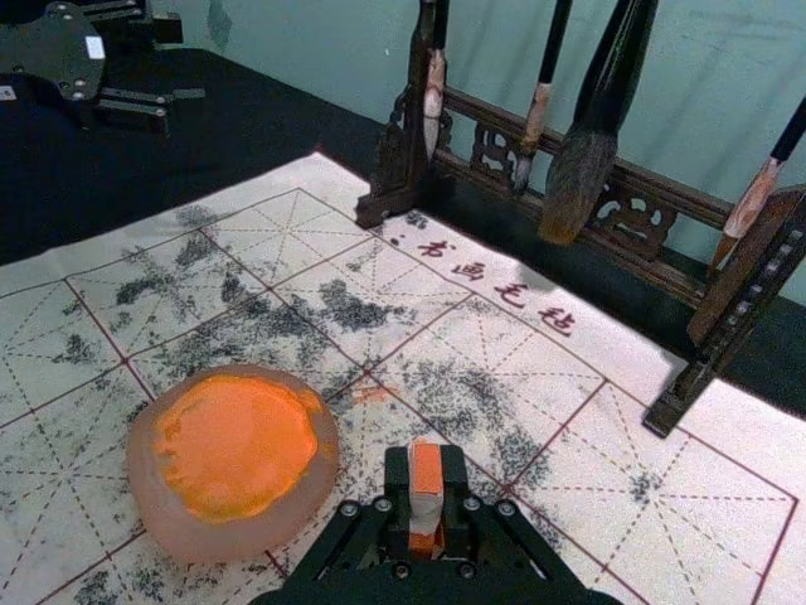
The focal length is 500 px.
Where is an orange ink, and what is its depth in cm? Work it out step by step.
Location: (236, 444)
Endpoints: (175, 490), (297, 393)
Apparent size = √((297 − 175)² + (490 − 393)²) = 156 px
True size ≈ 6.8 cm
Depth = focal length × true size / apparent size = 500 × 6.8 / 156 = 21.8 cm
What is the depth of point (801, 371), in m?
0.297
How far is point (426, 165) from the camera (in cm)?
38.0
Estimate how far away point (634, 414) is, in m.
0.270
